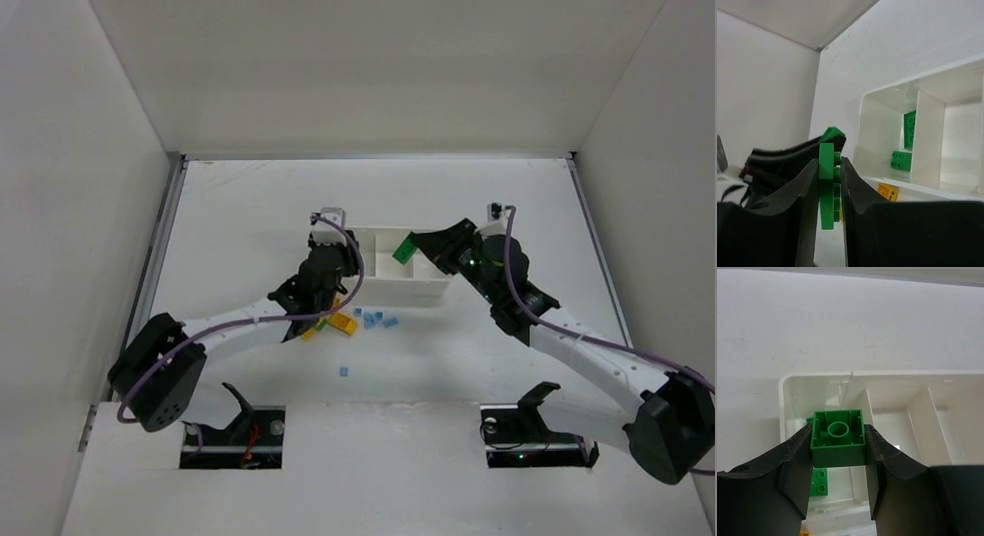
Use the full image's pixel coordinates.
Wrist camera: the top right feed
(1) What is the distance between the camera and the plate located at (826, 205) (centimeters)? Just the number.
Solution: 14.1
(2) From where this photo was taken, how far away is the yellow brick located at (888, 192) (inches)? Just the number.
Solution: 15.3
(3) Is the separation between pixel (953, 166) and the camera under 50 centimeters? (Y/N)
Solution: Y.
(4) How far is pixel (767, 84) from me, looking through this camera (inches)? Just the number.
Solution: 31.0
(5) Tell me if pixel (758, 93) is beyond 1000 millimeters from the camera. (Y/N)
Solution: N.
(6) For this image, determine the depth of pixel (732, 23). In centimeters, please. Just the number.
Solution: 72.9
